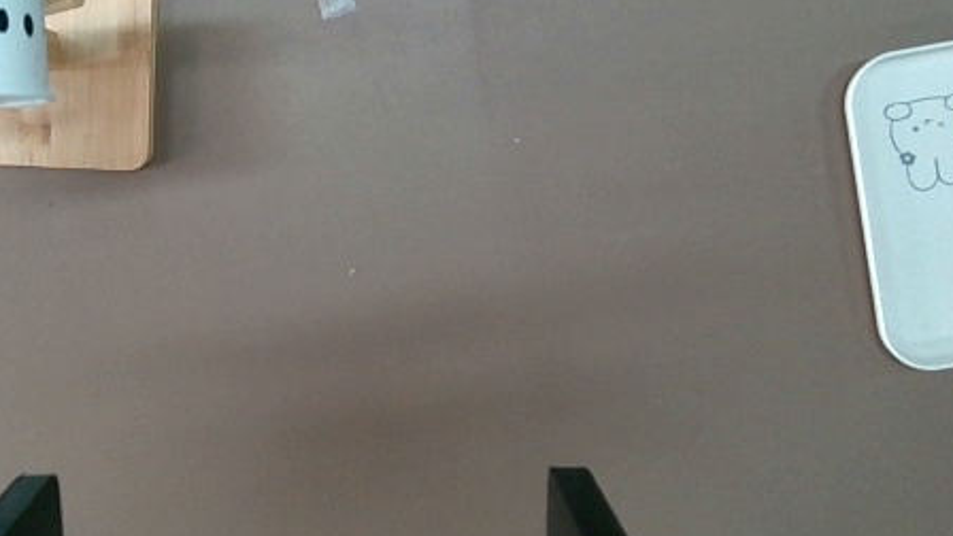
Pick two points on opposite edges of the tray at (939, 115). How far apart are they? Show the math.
True span: about 22.1 cm
Edges: (941, 45), (941, 369)
Apparent span = 369 - 45 = 324 px
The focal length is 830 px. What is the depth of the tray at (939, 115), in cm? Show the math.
Depth = focal length * true span / apparent span = 830 * 22.1 / 324 = 56.6 cm
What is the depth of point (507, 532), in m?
0.585
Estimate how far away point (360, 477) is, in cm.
58.9
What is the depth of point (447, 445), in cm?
58.5
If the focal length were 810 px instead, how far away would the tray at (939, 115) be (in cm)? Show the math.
Depth = focal length * true span / apparent span = 810 * 22.1 / 324 = 55.2 cm
